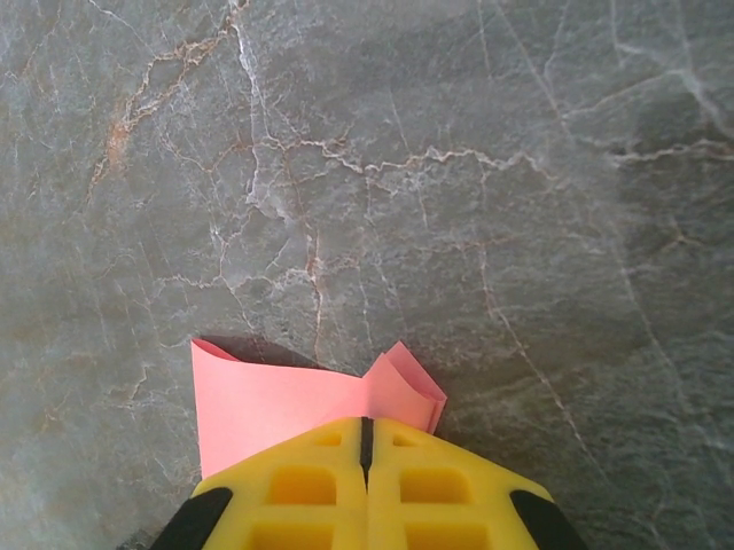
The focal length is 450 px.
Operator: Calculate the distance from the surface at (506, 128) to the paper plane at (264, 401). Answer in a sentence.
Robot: The distance from the surface at (506, 128) to the paper plane at (264, 401) is 84 millimeters.
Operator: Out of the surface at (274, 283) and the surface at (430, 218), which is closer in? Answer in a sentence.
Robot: Measured from the camera, the closer of the surface at (274, 283) and the surface at (430, 218) is the surface at (430, 218).
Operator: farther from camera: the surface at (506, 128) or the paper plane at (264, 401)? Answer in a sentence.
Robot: Of the surface at (506, 128) and the paper plane at (264, 401), the one farther from the camera is the paper plane at (264, 401).
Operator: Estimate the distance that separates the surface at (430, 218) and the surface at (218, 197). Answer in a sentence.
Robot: As the crow flies, the surface at (430, 218) to the surface at (218, 197) is 59 millimeters.
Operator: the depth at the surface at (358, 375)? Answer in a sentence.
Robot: The camera sees the surface at (358, 375) at a depth of 95 millimeters.
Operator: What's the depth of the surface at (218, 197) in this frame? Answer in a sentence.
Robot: Relative to the camera, the surface at (218, 197) sits at a depth of 112 millimeters.
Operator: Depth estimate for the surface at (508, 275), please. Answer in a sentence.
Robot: From the lens, the surface at (508, 275) is about 73 millimeters away.
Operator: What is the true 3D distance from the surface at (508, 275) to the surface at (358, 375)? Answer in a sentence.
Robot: A string stretched from the surface at (508, 275) to the surface at (358, 375) would measure 40 millimeters.
